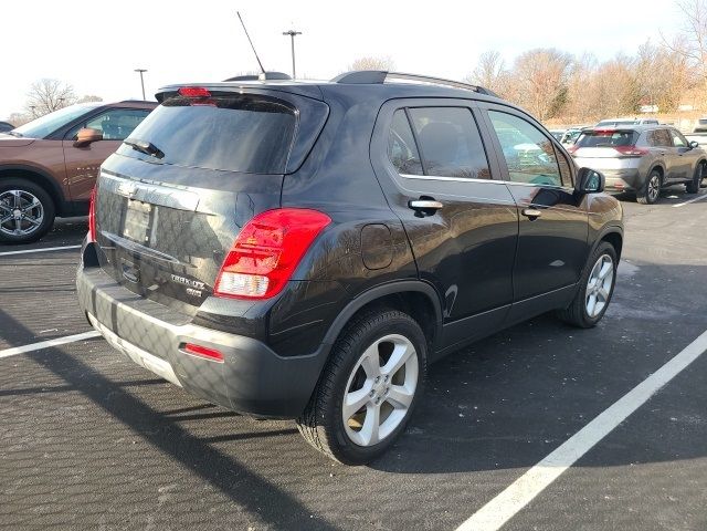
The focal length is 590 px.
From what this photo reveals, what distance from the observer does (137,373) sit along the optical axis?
3768mm

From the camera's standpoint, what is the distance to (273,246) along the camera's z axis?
7.82 feet

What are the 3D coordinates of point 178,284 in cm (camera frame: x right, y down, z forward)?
(-78, 9, 263)

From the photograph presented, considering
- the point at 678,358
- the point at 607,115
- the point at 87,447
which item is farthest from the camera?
the point at 607,115

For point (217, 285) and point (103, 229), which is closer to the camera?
point (217, 285)

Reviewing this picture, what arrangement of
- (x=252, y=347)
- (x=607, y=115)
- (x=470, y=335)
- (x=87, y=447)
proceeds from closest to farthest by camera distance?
1. (x=252, y=347)
2. (x=87, y=447)
3. (x=470, y=335)
4. (x=607, y=115)

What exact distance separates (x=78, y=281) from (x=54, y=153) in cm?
488

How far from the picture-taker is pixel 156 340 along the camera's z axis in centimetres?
262

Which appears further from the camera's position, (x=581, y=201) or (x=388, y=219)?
(x=581, y=201)

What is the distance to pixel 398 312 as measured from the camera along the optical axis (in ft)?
9.48

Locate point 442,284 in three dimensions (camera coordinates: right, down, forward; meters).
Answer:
(0.47, 0.10, 3.12)

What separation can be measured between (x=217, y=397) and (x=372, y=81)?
1.75m

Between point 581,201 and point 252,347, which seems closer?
point 252,347

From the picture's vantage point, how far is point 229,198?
2471 millimetres

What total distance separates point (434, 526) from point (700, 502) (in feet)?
4.11

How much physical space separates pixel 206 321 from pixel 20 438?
1.38 meters

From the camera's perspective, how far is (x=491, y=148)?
3.57 m

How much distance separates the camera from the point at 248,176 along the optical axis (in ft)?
8.28

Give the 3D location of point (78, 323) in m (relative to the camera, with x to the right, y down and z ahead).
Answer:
(-2.14, 0.45, 4.63)

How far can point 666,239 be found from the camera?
29.1ft

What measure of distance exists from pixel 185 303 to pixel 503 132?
2256mm

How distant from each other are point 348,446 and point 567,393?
5.49ft

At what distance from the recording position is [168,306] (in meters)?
2.68
